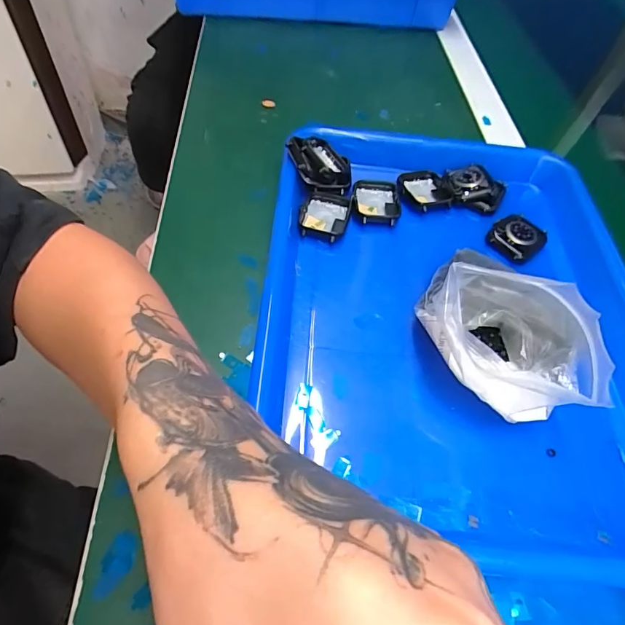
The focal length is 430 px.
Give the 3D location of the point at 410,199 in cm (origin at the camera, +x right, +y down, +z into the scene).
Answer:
(8.1, -9.3, 36.0)

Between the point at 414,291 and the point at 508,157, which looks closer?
the point at 414,291

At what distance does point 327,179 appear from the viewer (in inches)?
13.53

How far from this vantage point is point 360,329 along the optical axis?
0.289m

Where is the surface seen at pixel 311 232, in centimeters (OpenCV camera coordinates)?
(-0.1, -6.1, 32.9)

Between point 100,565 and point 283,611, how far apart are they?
158 millimetres

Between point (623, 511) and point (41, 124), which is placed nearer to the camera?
point (623, 511)

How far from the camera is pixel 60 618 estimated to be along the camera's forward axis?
0.295 m

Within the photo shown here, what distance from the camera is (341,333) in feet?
0.944

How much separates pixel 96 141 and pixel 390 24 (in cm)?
126.8

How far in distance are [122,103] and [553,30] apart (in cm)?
125.4

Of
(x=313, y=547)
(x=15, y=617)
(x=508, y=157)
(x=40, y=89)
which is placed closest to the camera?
(x=313, y=547)

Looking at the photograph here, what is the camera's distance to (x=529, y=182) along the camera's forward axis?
0.385 metres

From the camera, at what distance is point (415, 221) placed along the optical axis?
0.348 meters

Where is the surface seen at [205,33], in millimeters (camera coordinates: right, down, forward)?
(-145, -376, 582)

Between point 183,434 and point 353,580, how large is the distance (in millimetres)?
60

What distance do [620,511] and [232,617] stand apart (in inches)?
9.30

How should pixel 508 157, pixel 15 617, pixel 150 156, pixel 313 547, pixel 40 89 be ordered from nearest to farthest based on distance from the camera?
pixel 313 547
pixel 15 617
pixel 508 157
pixel 150 156
pixel 40 89

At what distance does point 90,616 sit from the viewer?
0.626 feet

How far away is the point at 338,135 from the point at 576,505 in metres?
0.312

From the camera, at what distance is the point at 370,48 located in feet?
1.933

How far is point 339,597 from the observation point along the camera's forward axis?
0.092 m

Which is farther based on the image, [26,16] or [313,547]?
[26,16]
